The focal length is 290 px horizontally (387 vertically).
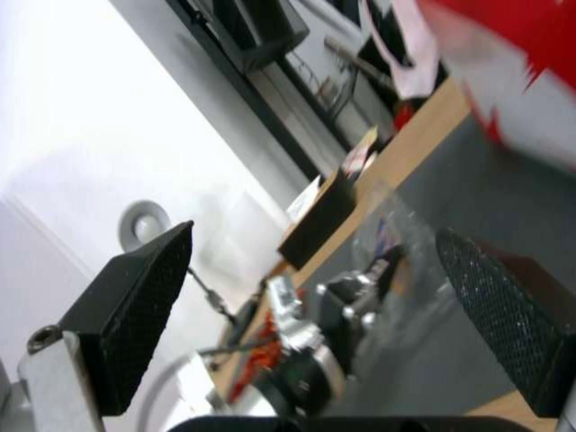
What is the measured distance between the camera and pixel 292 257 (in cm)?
79.4

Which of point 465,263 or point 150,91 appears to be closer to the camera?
point 465,263

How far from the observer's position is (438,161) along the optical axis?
486 millimetres

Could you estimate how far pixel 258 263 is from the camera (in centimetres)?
100.4

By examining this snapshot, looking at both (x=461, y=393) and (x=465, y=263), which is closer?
(x=465, y=263)

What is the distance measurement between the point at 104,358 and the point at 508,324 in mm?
106

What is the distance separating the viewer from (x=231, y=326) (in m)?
1.025

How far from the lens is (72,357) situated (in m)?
0.061

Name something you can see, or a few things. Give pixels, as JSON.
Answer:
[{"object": "container", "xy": [396, 241]}]

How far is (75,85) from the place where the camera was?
91.1 cm

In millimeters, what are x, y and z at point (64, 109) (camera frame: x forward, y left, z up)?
(955, 743, 271)

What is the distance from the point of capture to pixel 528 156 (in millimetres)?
326

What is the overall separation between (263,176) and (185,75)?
13.23 inches

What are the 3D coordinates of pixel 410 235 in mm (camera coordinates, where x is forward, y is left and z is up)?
(426, -180, -19)

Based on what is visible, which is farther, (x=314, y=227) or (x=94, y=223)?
(x=94, y=223)

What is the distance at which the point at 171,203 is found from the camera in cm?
101.8

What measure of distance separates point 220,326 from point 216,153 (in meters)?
0.569

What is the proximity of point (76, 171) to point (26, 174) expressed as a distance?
0.233 m
